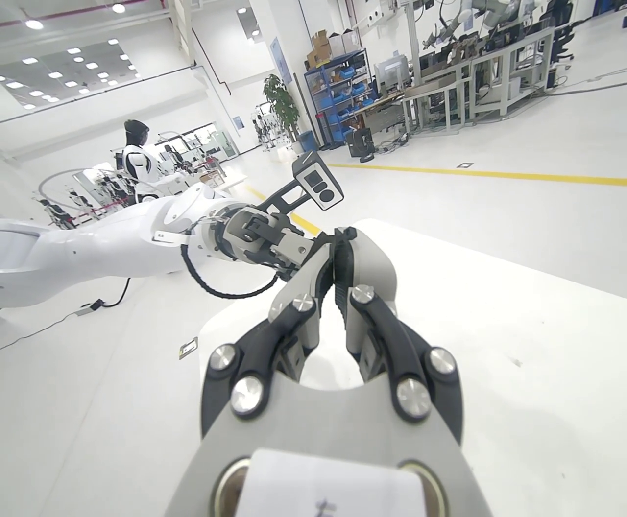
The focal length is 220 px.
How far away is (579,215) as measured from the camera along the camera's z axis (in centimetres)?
127.9

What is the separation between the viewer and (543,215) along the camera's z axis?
53.87 inches

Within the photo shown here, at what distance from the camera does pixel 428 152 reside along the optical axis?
291.3 cm

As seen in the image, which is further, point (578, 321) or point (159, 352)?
point (159, 352)

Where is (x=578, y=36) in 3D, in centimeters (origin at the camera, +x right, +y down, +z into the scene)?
(454.8, -379.4, 396.2)

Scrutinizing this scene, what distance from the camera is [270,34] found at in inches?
158.89

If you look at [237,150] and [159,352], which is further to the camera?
[237,150]

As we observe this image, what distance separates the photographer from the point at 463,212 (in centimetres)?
166.1

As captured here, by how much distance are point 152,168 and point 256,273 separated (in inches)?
61.96

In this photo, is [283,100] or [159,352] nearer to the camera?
[159,352]

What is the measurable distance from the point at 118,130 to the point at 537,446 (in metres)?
7.732

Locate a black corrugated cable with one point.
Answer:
(225, 295)

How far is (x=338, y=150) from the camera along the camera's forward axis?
4.638 m

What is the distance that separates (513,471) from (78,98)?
26.153ft

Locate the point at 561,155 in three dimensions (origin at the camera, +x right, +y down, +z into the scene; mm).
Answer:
(1920, -726, 1833)

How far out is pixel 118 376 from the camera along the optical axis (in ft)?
5.021

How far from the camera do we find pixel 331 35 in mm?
3870

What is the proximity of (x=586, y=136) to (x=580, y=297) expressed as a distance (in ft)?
8.869
